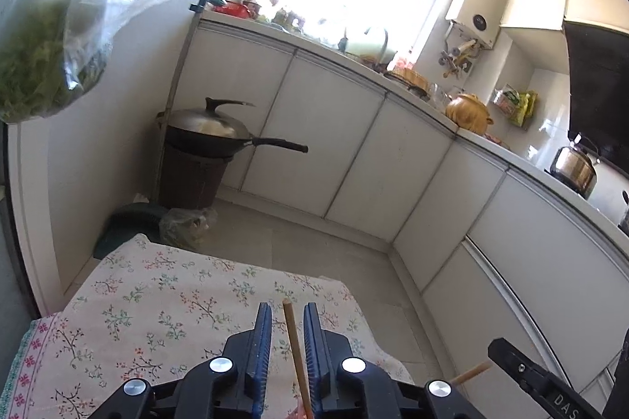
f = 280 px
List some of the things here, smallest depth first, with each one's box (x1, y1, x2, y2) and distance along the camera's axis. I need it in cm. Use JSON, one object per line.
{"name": "clear plastic bag", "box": [159, 208, 217, 250], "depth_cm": 74.4}
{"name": "black wok with lid", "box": [165, 97, 308, 158], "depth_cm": 74.8}
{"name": "red bowl", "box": [214, 1, 251, 19], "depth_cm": 80.2}
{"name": "brown trash bin", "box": [158, 144, 232, 210], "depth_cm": 86.0}
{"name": "yellow ceramic pot", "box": [445, 93, 494, 135], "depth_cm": 95.2}

